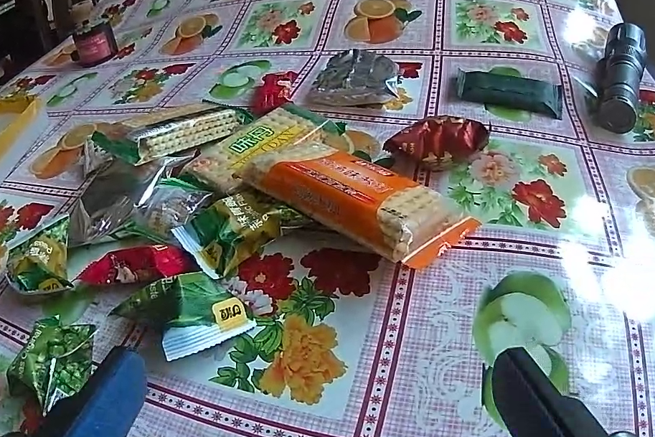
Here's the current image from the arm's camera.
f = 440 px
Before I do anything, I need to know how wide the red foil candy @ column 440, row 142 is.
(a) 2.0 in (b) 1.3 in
(b) 1.3 in
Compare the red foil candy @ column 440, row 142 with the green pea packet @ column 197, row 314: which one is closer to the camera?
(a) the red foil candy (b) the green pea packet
(b) the green pea packet
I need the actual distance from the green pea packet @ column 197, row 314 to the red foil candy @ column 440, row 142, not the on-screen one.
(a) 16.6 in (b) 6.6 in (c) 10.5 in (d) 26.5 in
(b) 6.6 in
